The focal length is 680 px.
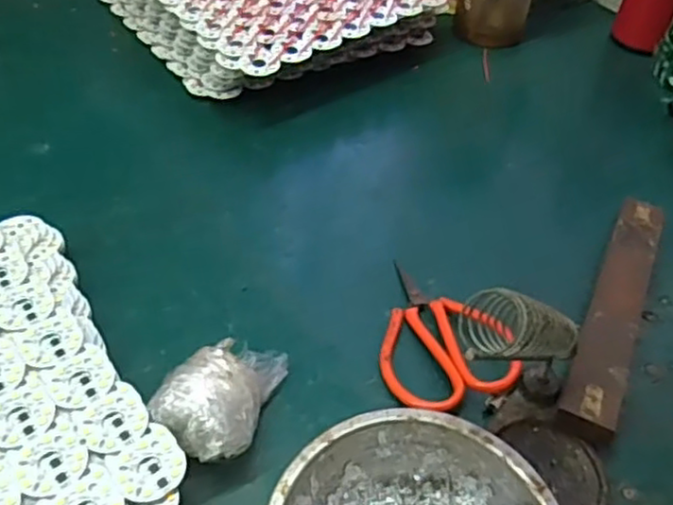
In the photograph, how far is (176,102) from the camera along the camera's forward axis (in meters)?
0.556

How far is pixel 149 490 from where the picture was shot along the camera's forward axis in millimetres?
299

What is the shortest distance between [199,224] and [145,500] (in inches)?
8.23

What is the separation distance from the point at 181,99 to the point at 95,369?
0.931 ft

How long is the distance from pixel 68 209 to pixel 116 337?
113 millimetres

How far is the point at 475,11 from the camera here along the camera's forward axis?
640mm

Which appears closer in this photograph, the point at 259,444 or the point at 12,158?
the point at 259,444

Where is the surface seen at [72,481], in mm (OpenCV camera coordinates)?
(-115, 100, 299)

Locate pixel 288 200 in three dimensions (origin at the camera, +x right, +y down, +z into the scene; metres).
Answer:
(-0.034, -0.036, 0.479)

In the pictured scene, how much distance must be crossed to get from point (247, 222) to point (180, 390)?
0.540 feet

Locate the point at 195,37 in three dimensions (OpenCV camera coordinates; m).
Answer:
(-0.112, -0.170, 0.541)

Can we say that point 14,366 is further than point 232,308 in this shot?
No

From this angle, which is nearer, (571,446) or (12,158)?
(571,446)

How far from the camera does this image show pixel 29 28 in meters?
0.623

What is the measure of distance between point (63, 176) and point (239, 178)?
122 millimetres

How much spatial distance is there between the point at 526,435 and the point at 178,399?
7.17 inches

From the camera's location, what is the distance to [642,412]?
37.3 centimetres

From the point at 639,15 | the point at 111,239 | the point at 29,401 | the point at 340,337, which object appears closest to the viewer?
the point at 29,401

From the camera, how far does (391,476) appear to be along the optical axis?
0.330 m

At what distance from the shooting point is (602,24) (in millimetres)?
695

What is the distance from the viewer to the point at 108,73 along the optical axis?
0.582m

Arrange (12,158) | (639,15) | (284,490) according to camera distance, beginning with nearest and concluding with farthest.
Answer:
(284,490) → (12,158) → (639,15)

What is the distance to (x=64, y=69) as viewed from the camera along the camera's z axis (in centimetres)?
58.2
